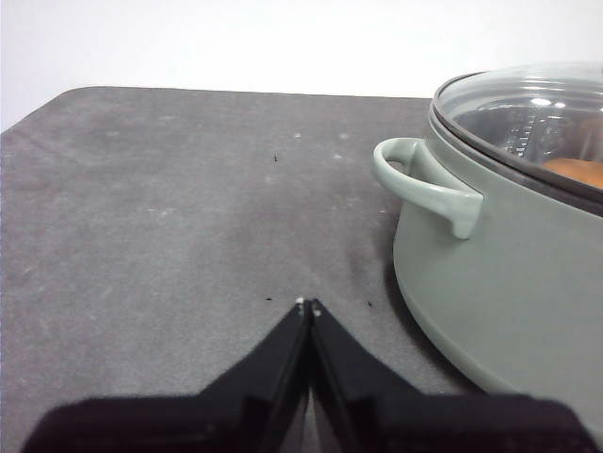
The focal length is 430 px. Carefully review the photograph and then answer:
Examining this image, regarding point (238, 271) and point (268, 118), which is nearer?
point (238, 271)

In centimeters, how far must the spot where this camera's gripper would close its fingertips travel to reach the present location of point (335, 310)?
17.0

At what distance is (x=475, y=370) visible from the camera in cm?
22.9

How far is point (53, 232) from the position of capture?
14.27 inches

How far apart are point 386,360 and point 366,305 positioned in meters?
0.049

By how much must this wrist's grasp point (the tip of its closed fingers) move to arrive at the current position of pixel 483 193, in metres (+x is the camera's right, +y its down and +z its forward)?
(0.081, -0.042, 0.065)

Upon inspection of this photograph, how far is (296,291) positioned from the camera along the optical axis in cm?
31.4

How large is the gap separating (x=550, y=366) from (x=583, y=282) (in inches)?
1.81

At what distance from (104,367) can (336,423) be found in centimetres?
21.5

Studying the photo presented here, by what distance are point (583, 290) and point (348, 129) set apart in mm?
459

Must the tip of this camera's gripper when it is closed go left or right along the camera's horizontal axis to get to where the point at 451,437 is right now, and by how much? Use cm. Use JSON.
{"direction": "right", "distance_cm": 1.7}

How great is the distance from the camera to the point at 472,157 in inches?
8.00

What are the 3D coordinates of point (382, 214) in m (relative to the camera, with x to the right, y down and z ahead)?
(0.071, -0.012, 0.411)

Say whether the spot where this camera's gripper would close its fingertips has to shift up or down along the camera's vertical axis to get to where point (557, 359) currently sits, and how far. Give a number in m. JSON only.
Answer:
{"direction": "down", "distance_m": 0.032}

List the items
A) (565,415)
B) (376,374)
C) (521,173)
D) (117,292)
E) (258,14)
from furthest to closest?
(258,14) > (117,292) > (521,173) > (376,374) > (565,415)

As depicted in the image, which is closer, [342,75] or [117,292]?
[117,292]

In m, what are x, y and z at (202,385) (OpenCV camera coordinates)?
(-0.061, 0.090, 0.245)

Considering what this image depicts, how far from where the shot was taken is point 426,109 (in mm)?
693

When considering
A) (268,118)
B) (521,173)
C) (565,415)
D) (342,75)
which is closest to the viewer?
(565,415)

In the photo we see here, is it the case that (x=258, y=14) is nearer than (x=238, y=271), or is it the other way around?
(x=238, y=271)

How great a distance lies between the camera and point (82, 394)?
9.30 inches

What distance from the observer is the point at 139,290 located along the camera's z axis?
0.308 metres

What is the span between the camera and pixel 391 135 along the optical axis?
1.933 feet

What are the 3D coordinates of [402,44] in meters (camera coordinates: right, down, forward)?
(0.157, -0.303, 0.715)

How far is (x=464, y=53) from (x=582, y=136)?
18.70 inches

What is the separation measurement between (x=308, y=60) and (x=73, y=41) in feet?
1.243

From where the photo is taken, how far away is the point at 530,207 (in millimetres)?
181
